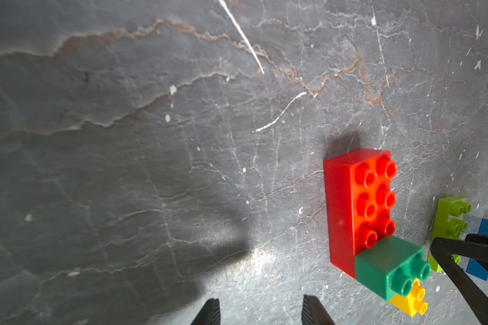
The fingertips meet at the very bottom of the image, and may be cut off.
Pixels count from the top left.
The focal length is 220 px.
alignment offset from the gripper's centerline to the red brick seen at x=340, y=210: right: 4.3 centimeters, then up: 2.3 centimeters
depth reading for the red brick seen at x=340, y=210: 12.2 centimeters
